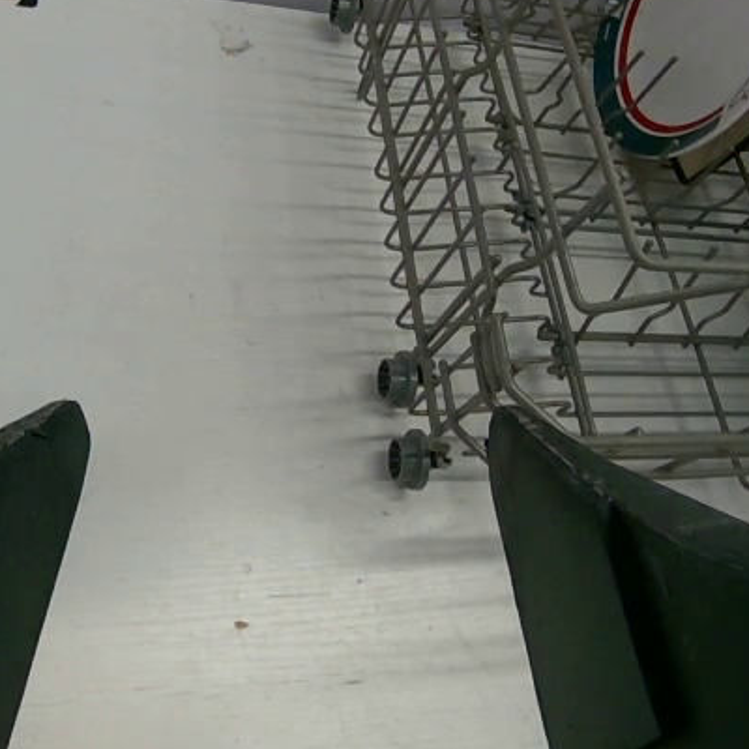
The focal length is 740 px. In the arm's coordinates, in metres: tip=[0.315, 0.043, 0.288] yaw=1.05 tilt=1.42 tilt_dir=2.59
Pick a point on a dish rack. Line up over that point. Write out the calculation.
Dish rack: pixel (650, 377)
Going straight down, the gripper lands at: (176, 630)
Offset right in the picture ~ 0.316 m
Offset up in the picture ~ 0.181 m
Picture right, in the arm's axes = (cos(yaw), sin(yaw)) = (cos(1.05), sin(1.05)) = (0.498, 0.867)
Picture up, in the arm's axes = (-sin(yaw), cos(yaw)) = (-0.867, 0.498)
Move = offset right * picture right + offset up * picture up = 0.316 * (0.498, 0.867) + 0.181 * (-0.867, 0.498) = (0.000, 0.364) m
Target = tip + move = (0.315, 0.043) + (0.000, 0.364) = (0.315, 0.407) m
Length of the move = sqrt(0.000**2 + 0.364**2) = 0.364 m
Lined up already (within 0.02 m)? 0.364 >= 0.02, so no
